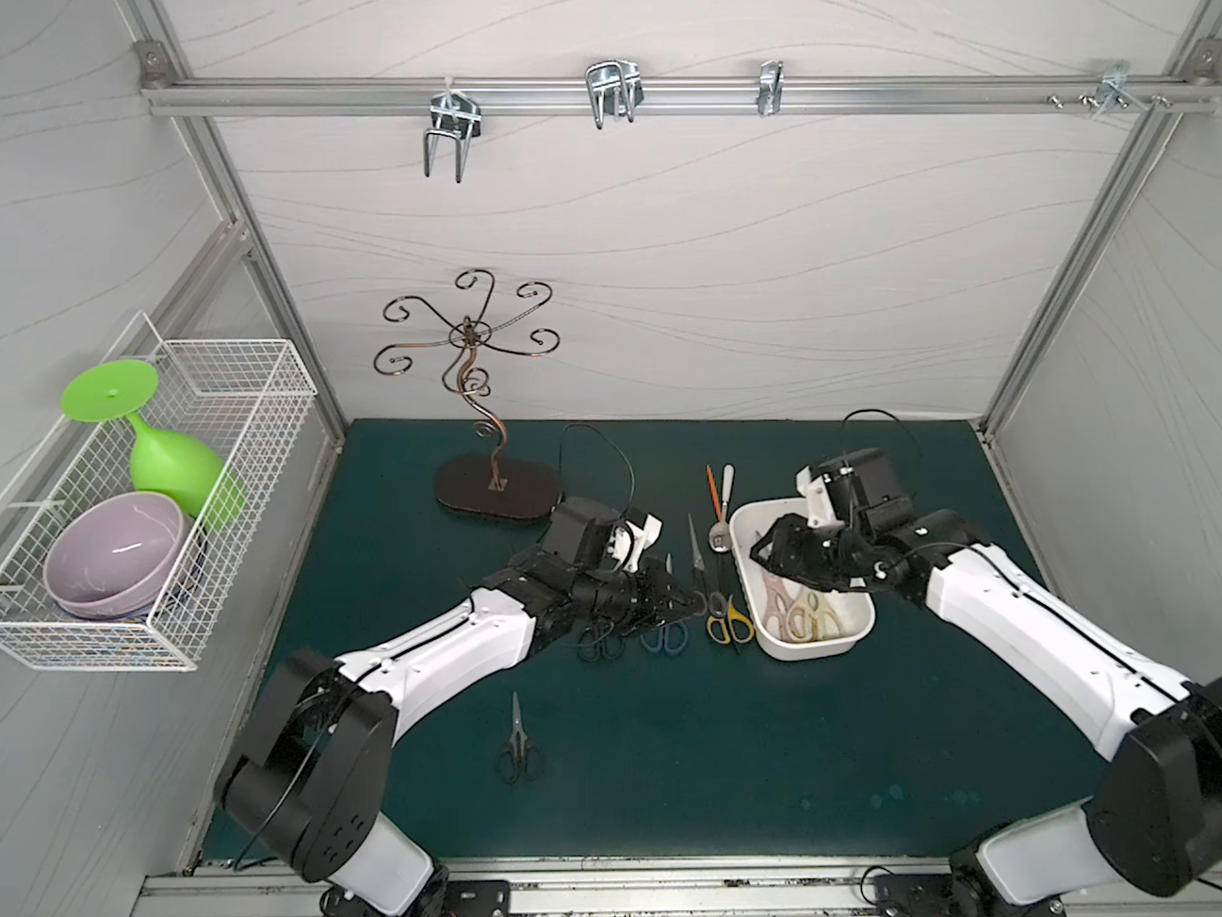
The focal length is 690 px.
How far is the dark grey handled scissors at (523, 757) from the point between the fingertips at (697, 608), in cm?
29.2
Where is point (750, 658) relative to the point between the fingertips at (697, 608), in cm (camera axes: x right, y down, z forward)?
8.4, 9.2, 13.1
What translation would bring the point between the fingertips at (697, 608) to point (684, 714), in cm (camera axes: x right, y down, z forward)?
-1.0, 15.9, 9.3
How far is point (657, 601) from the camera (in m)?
0.737
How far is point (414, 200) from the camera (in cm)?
94.0
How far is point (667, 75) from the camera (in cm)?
82.7
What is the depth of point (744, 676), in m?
0.944
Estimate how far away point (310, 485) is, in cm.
119.6
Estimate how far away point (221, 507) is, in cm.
64.1
